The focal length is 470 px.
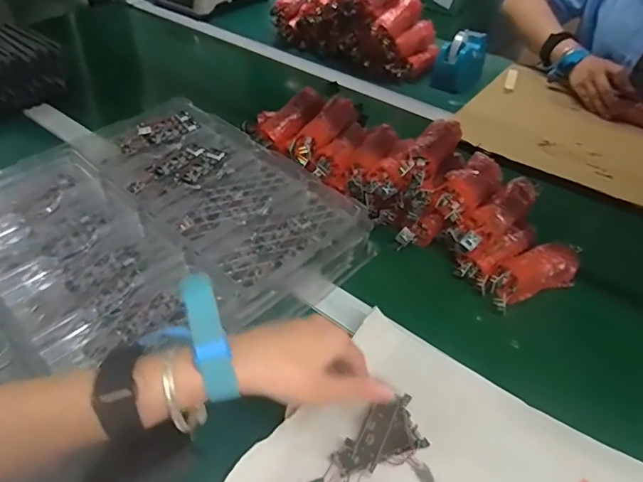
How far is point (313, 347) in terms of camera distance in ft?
1.129

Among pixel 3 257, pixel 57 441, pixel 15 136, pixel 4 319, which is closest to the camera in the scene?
pixel 57 441

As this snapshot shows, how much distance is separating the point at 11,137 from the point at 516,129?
2.752 feet

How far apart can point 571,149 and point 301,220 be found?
0.488 meters

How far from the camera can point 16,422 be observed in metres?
0.304

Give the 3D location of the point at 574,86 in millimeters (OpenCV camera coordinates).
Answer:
(466, -285, 867)

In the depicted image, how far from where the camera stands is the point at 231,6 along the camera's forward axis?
118.4 cm

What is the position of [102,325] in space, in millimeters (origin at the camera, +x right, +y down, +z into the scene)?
(-210, 81, 452)

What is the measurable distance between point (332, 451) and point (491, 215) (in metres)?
0.311

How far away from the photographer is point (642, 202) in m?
0.652

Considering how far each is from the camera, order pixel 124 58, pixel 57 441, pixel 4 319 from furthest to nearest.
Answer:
1. pixel 124 58
2. pixel 4 319
3. pixel 57 441

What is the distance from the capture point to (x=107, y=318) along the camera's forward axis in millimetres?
457

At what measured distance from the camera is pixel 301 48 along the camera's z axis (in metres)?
1.014

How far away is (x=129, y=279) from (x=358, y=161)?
315 millimetres

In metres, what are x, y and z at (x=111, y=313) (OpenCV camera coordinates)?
(-0.205, 0.071, 0.460)

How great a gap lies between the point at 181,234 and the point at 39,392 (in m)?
0.247

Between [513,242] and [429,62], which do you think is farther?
[429,62]

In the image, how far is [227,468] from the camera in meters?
0.375

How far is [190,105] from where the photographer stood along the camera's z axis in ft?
2.338

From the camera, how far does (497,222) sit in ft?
1.777

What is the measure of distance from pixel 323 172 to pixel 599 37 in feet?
2.347

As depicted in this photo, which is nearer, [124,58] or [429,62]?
[429,62]

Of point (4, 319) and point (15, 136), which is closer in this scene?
point (4, 319)
